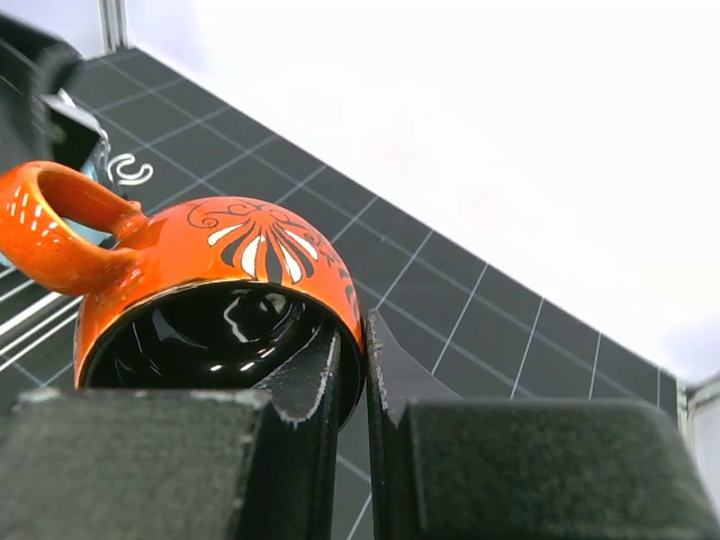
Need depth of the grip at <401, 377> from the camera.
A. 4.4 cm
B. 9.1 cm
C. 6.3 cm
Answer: B. 9.1 cm
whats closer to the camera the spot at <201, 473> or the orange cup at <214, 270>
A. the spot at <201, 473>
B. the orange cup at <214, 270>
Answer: A. the spot at <201, 473>
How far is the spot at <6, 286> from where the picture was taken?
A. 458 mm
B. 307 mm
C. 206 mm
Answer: A. 458 mm
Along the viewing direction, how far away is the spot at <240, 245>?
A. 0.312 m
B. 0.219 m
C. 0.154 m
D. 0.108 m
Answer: D. 0.108 m
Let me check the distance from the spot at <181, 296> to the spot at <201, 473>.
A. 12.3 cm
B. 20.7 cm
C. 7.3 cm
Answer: C. 7.3 cm
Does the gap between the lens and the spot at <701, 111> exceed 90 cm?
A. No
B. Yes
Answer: A. No
